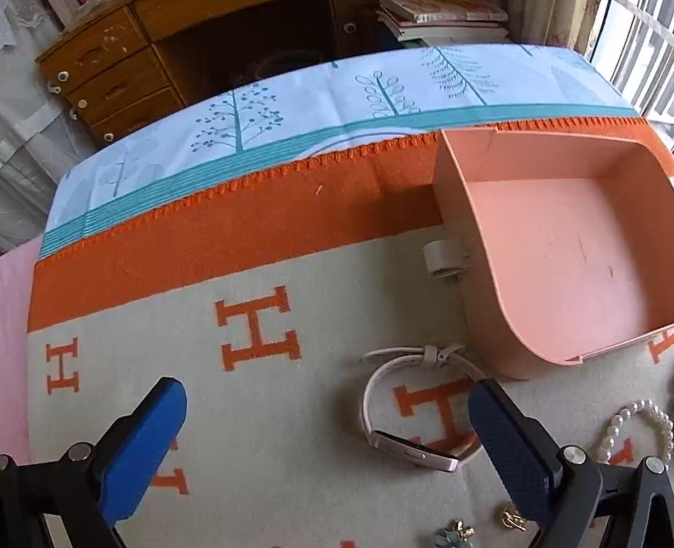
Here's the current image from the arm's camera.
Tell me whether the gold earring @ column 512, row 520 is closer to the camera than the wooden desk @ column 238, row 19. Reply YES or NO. YES.
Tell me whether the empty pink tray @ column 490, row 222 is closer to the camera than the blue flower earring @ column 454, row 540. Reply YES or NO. NO.
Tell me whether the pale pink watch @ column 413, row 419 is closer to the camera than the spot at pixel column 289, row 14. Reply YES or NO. YES.
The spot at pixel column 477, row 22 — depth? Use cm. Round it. Close to 53 cm.
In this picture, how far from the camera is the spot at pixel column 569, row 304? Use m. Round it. Maybe 0.17 m.
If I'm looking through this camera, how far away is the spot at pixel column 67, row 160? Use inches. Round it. The spot at pixel column 67, row 160 sits about 32 in away.
